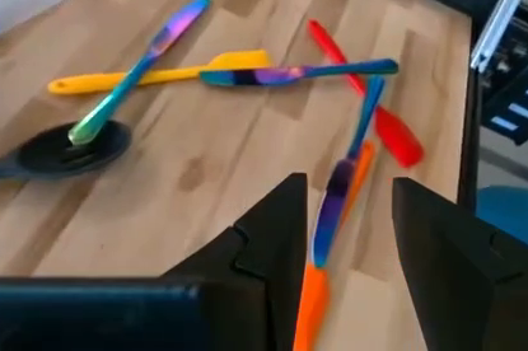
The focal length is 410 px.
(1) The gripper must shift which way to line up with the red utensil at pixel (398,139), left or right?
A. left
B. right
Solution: B
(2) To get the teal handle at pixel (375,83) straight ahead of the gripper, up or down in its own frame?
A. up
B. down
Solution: B
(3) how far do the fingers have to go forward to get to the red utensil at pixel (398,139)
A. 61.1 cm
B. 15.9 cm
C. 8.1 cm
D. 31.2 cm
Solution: D
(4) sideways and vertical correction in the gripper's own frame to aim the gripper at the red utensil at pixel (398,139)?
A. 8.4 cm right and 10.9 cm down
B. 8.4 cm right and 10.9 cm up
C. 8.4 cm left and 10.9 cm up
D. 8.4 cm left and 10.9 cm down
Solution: A
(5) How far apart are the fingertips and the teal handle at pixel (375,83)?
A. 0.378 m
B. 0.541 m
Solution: A
